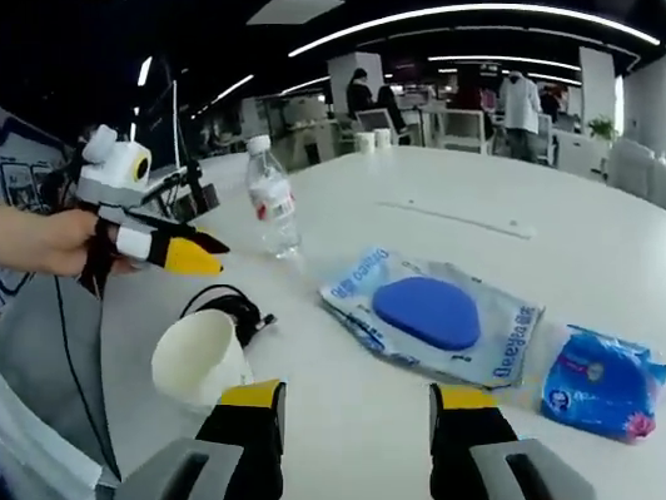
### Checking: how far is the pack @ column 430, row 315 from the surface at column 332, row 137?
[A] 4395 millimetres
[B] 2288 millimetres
A

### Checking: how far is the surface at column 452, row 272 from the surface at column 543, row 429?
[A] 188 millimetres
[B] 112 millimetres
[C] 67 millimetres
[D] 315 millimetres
A

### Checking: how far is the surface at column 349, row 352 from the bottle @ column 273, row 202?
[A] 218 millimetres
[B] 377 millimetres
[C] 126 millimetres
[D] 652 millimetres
A

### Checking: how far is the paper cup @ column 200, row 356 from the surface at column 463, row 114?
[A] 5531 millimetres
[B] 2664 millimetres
B

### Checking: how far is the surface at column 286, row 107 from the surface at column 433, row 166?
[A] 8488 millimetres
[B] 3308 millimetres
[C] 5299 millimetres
C

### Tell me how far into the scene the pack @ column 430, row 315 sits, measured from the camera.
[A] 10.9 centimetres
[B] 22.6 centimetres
B

